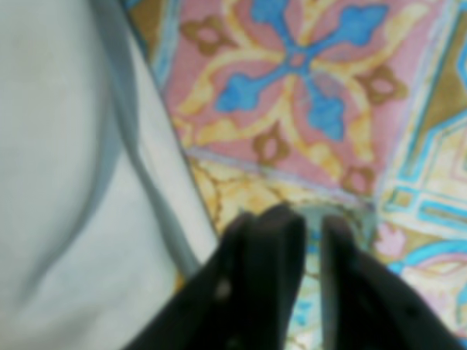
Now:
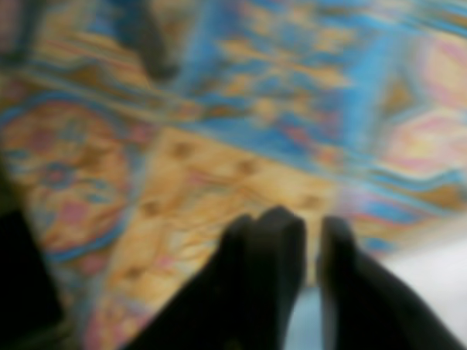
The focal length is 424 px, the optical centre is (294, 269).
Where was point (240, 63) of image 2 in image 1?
out of view
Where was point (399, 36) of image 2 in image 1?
out of view
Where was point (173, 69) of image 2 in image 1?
out of view
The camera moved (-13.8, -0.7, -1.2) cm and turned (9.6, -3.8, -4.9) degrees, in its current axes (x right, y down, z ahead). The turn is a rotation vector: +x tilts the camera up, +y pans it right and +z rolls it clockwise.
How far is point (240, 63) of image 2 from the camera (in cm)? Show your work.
In image 1: out of view, so can't triangulate
Depth by eye ≈ 19.5 cm
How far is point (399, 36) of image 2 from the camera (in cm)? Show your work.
In image 1: out of view, so can't triangulate
Depth by eye ≈ 18.4 cm
